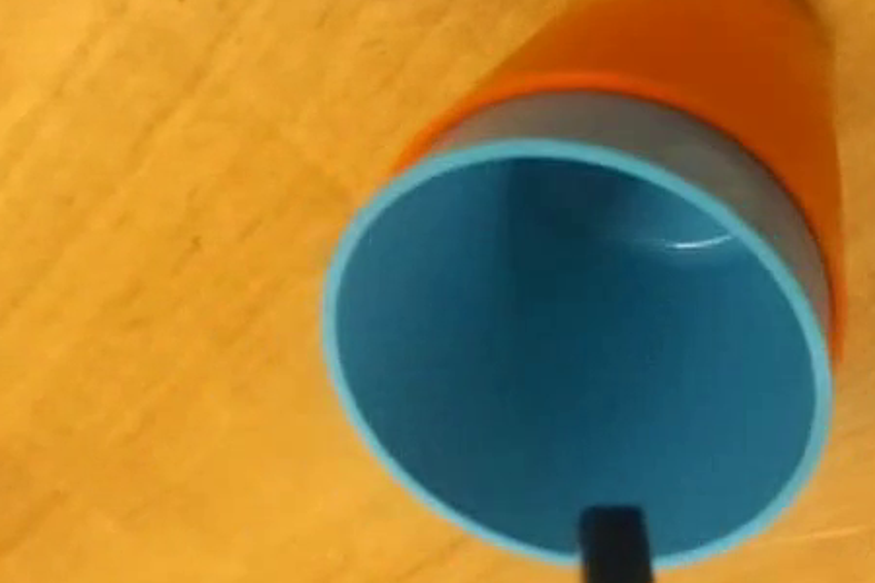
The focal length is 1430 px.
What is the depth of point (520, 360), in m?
0.271
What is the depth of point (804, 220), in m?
0.220
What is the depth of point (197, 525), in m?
0.407
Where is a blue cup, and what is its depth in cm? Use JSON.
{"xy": [578, 292], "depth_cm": 29.1}
